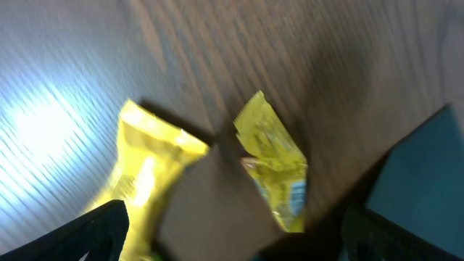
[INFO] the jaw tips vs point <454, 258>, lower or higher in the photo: higher
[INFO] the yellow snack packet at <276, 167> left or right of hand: right
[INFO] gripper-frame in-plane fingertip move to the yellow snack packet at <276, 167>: right 34 millimeters, down 36 millimeters
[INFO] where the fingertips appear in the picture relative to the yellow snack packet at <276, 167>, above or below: below
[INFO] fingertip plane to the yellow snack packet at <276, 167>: 83 millimeters
